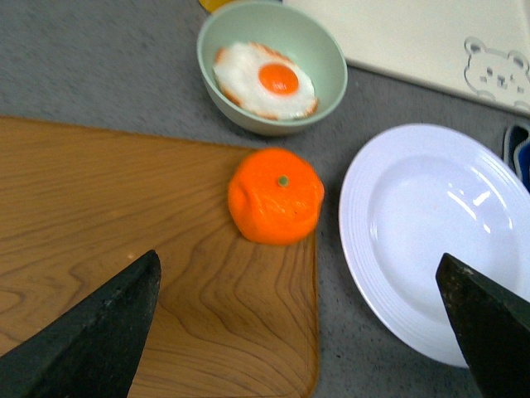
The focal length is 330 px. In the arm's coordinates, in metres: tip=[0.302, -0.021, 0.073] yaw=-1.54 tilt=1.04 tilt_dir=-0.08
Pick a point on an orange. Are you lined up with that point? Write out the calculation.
Orange: at (275, 188)
Spot straight below the gripper: (230, 334)
Gap right in the image: about 0.017 m
Gap up in the image: about 0.087 m
Image right, in the arm's axes = (cos(yaw), sin(yaw)) = (cos(-1.54), sin(-1.54)) = (0.031, -1.000)
Image up, in the arm's axes = (-sin(yaw), cos(yaw)) = (1.000, 0.031)
Move = gap right * image right + gap up * image up = 0.017 * (0.031, -1.000) + 0.087 * (1.000, 0.031) = (0.088, -0.014) m
Target = tip + move = (0.302, -0.021) + (0.088, -0.014) = (0.390, -0.035) m
Length of the move = sqrt(0.088^2 + (-0.014)^2) = 0.089 m
Lined up (within 0.02 m)? 0.089 >= 0.02, so no
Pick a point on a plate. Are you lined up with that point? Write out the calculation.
Plate: at (426, 192)
Spot straight below the gripper: (230, 334)
Gap right in the image: about 0.191 m
Gap up in the image: about 0.141 m
Image right, in the arm's axes = (cos(yaw), sin(yaw)) = (cos(-1.54), sin(-1.54)) = (0.031, -1.000)
Image up, in the arm's axes = (-sin(yaw), cos(yaw)) = (1.000, 0.031)
Move = gap right * image right + gap up * image up = 0.191 * (0.031, -1.000) + 0.141 * (1.000, 0.031) = (0.147, -0.187) m
Target = tip + move = (0.302, -0.021) + (0.147, -0.187) = (0.449, -0.208) m
Length of the move = sqrt(0.147^2 + (-0.187)^2) = 0.238 m
Lined up (within 0.02 m)? 0.238 >= 0.02, so no
